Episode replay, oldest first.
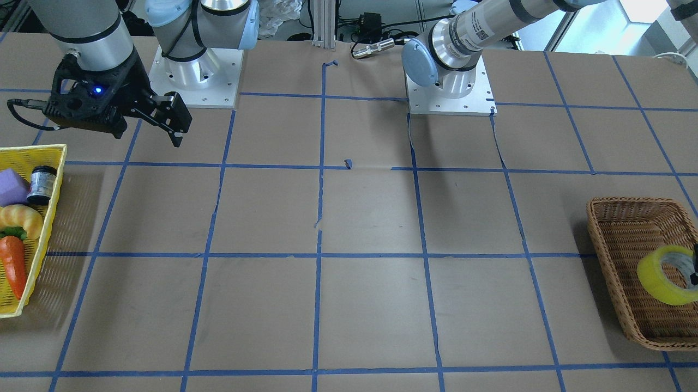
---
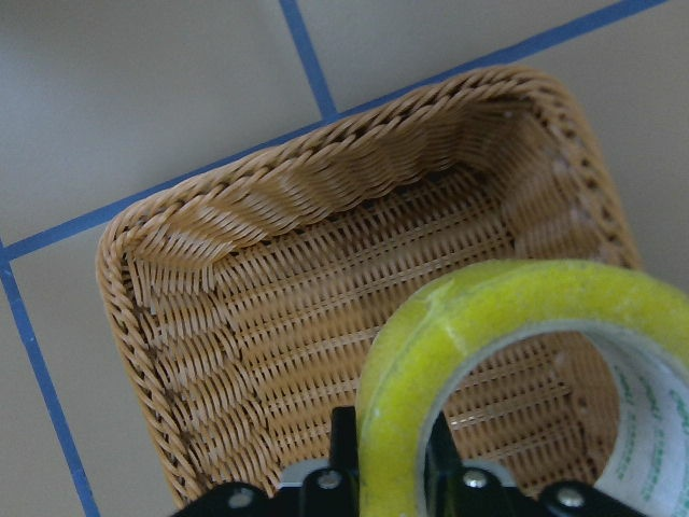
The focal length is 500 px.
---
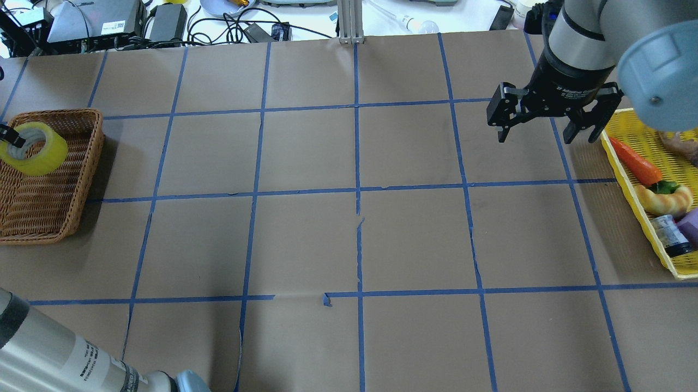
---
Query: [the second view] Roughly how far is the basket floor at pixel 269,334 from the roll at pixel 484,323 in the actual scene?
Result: 19.6 centimetres
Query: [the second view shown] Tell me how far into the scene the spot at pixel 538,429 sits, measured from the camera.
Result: 28.3 centimetres
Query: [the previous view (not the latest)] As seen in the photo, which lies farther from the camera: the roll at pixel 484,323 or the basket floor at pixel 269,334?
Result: The basket floor
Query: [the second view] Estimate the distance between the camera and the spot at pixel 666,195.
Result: 28.1 centimetres
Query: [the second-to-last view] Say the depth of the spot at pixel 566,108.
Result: 22.5 centimetres
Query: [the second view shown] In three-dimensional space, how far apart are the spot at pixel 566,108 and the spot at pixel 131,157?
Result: 25.4 centimetres
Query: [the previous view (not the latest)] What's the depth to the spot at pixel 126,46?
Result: 31.7 centimetres
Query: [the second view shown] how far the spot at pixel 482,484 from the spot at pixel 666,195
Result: 24.2 centimetres
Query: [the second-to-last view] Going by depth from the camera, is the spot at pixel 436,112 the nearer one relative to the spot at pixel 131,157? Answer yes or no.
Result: Yes
